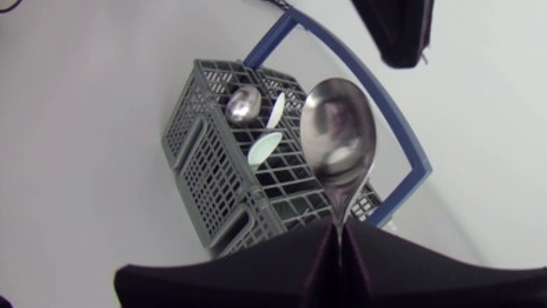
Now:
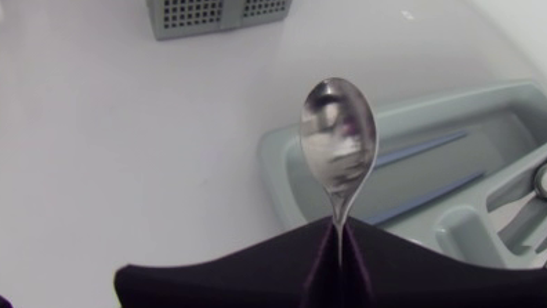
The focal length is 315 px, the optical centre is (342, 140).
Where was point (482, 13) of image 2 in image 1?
[435, 193]
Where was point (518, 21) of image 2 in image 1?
[465, 206]
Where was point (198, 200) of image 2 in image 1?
out of view
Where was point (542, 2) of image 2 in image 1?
[489, 194]
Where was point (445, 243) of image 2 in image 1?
out of view
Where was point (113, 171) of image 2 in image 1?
out of view
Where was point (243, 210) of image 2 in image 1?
out of view
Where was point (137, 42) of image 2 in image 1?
hidden
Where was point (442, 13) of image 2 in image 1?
[411, 210]
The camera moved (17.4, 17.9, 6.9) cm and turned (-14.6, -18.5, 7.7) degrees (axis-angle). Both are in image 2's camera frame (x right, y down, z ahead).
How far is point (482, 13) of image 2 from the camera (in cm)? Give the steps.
Match in image 1: (435, 193)
Lens distortion: too large to triangulate
Depth: about 60.0 cm
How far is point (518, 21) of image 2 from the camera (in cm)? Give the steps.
Match in image 1: (465, 206)
Lens distortion: too large to triangulate
Depth: about 54.3 cm
